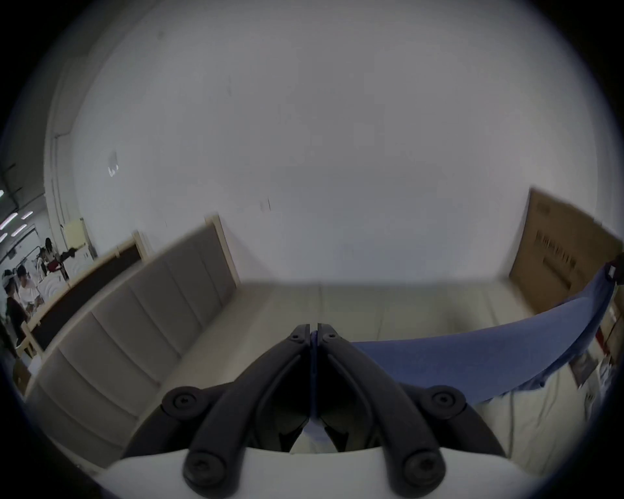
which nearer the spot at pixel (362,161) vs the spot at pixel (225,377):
The spot at pixel (225,377).
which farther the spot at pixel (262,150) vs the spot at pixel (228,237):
The spot at pixel (228,237).
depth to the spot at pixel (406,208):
623mm.
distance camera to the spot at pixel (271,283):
876mm.
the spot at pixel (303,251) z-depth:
795mm.
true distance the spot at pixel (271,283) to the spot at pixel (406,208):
685mm.
